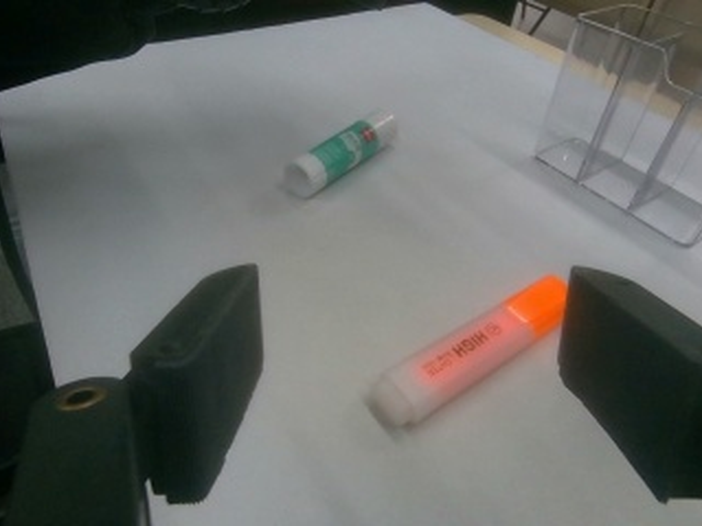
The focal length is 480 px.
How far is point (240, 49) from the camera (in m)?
0.48
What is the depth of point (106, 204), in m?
0.29
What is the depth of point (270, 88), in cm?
41.8
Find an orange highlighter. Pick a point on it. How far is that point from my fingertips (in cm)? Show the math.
Where the fingertips would meet: at (405, 291), depth ≈ 11.2 cm
Orange highlighter: at (472, 351), depth ≈ 21.3 cm
Ahead = object depth - fingertip depth = 21.3 - 11.2 = 10.1 cm
Right of the fingertips ≈ 3.8 cm
Down from the fingertips ≈ 3.3 cm
Straight-line distance = √(ahead² + right² + down²) = √(10.1² + 3.8² + 3.3²) = 11.3 cm
